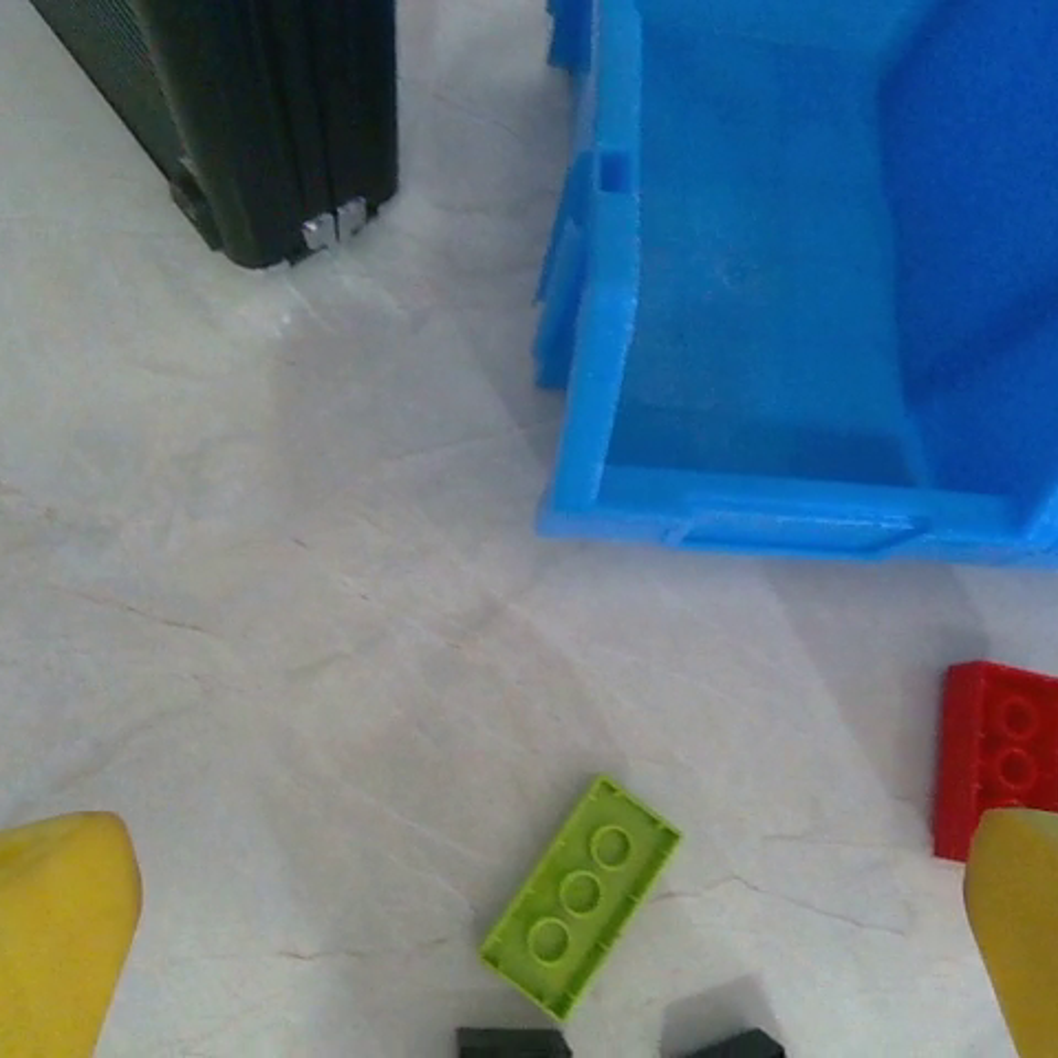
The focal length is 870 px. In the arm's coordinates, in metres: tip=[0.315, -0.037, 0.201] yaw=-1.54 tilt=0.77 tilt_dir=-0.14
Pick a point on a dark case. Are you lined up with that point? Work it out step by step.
Dark case: pixel (258, 100)
Spot straight below the gripper: (449, 821)
Error right in the image ≈ -0.059 m
Error up in the image ≈ 0.173 m
Image right, in the arm's axes = (cos(yaw), sin(yaw)) = (cos(-1.54), sin(-1.54)) = (0.031, -1.000)
Image up, in the arm's axes = (-sin(yaw), cos(yaw)) = (1.000, 0.031)
Move = error right × image right + error up × image up = -0.059 × (0.031, -1.000) + 0.173 × (1.000, 0.031) = (0.171, 0.064) m
Goal = tip + move = (0.315, -0.037) + (0.171, 0.064) = (0.486, 0.027) m
Length of the move = √(0.171² + 0.064²) = 0.183 m
Lined up (within 0.02 m)? 0.183 ≥ 0.02, so no
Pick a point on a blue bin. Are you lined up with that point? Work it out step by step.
Blue bin: pixel (887, 287)
Spot straight below the gripper: (449, 821)
Error right in the image ≈ 0.162 m
Error up in the image ≈ 0.194 m
Image right, in the arm's axes = (cos(yaw), sin(yaw)) = (cos(-1.54), sin(-1.54)) = (0.031, -1.000)
Image up, in the arm's axes = (-sin(yaw), cos(yaw)) = (1.000, 0.031)
Move = error right × image right + error up × image up = 0.162 × (0.031, -1.000) + 0.194 × (1.000, 0.031) = (0.199, -0.156) m
Goal = tip + move = (0.315, -0.037) + (0.199, -0.156) = (0.514, -0.193) m
Length of the move = √(0.199² + (-0.156)²) = 0.253 m
Lined up (within 0.02 m)? 0.253 ≥ 0.02, so no
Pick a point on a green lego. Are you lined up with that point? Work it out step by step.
Green lego: pixel (596, 871)
Spot straight below the gripper: (449, 821)
Error right in the image ≈ 0.044 m
Error up in the image ≈ -0.015 m
Image right, in the arm's axes = (cos(yaw), sin(yaw)) = (cos(-1.54), sin(-1.54)) = (0.031, -1.000)
Image up, in the arm's axes = (-sin(yaw), cos(yaw)) = (1.000, 0.031)
Move = error right × image right + error up × image up = 0.044 × (0.031, -1.000) + (-0.015) × (1.000, 0.031) = (-0.014, -0.044) m
Goal = tip + move = (0.315, -0.037) + (-0.014, -0.044) = (0.301, -0.081) m
Length of the move = √((-0.014)² + (-0.044)²) = 0.046 m
Lined up (within 0.02 m)? 0.046 ≥ 0.02, so no
